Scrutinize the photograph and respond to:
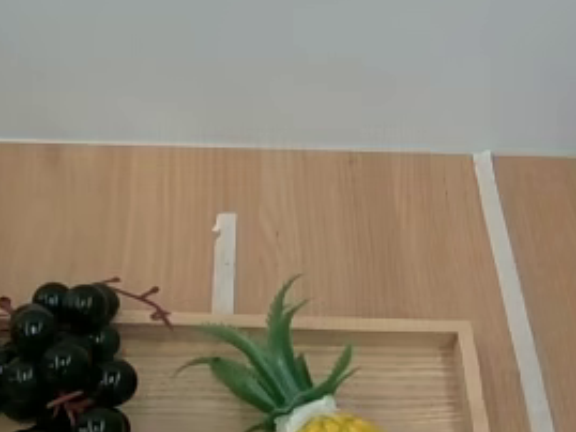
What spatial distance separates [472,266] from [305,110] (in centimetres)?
14.1

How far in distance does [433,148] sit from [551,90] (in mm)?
81

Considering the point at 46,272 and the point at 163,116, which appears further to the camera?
the point at 163,116

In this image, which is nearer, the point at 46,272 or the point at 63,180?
the point at 46,272

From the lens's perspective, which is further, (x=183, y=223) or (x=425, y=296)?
(x=183, y=223)

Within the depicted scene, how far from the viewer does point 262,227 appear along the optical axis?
0.500 metres

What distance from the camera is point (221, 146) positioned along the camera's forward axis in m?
0.546

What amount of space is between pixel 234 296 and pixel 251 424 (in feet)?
0.284

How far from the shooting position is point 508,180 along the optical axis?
0.535 meters

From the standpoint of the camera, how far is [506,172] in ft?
1.770

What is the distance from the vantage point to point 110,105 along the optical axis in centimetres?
52.1

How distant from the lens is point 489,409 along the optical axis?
0.420m

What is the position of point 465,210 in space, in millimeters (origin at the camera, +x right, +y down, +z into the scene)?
(110, -2, 516)

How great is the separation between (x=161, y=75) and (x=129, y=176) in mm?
66

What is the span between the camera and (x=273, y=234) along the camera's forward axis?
496 mm

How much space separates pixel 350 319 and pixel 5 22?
0.252 m

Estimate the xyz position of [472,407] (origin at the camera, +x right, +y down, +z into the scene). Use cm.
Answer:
(8.9, 9.3, 39.4)

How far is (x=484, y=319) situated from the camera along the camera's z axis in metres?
0.459

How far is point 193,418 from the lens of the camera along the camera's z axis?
40.2 cm

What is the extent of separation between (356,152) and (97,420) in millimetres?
272

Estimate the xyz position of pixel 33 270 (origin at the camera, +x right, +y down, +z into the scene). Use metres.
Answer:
(-0.144, 0.032, 0.472)
